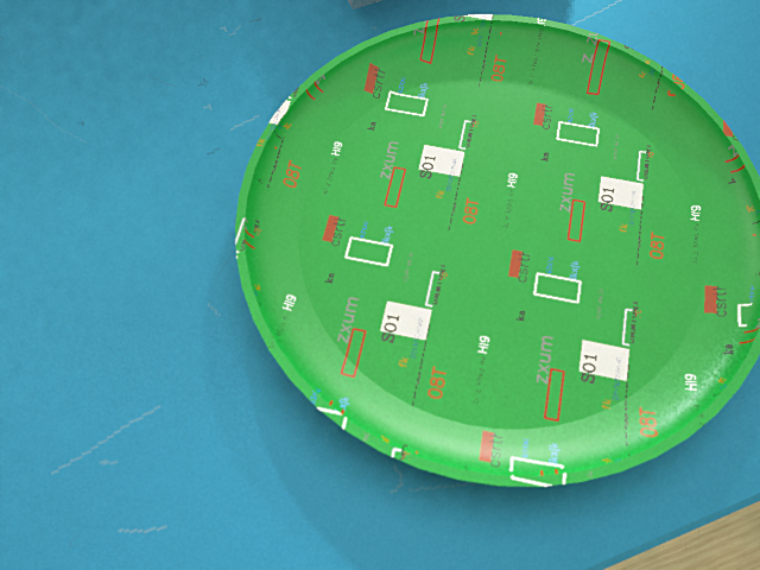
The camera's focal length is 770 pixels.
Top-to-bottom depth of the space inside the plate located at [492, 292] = 1 cm
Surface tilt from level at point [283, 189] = 24 degrees
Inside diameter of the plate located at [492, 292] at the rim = 17 cm
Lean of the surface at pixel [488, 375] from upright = 90 degrees
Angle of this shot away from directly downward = 26 degrees
